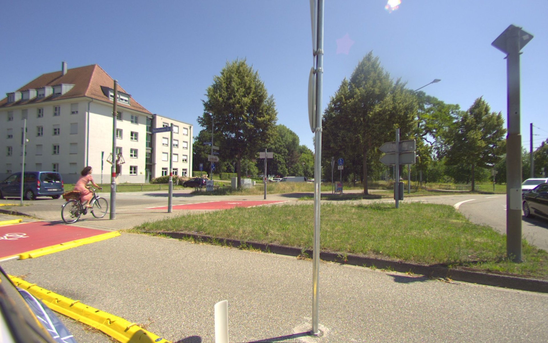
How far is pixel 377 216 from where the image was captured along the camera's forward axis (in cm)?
957

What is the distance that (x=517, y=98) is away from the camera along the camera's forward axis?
14.8ft

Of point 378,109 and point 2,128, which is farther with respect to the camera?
point 2,128

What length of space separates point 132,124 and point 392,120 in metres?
39.2

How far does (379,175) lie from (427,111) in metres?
13.0

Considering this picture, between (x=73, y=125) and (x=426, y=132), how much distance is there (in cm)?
4961

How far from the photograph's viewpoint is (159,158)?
169 feet

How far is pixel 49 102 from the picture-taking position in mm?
40499

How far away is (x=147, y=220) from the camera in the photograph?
9.34 metres

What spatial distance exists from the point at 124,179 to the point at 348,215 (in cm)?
4310

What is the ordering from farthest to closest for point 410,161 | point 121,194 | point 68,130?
point 68,130, point 121,194, point 410,161

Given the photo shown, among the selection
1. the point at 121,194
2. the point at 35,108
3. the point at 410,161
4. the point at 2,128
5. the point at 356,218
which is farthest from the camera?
the point at 2,128

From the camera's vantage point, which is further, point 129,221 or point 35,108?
point 35,108

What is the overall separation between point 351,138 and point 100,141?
35693 millimetres

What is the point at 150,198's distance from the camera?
20.8 m

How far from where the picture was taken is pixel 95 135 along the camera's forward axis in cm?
4001

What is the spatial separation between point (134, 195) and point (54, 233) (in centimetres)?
1739

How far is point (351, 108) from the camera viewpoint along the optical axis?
22973mm

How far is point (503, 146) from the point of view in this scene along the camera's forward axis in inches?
1293

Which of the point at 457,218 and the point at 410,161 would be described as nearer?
the point at 457,218

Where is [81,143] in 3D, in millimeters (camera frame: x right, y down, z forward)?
(-25767, -3648, 39003)

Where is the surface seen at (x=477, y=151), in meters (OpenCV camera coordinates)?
(23.76, -2.17, 32.48)

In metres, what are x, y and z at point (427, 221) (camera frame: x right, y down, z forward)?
(4.65, 1.44, 8.39)
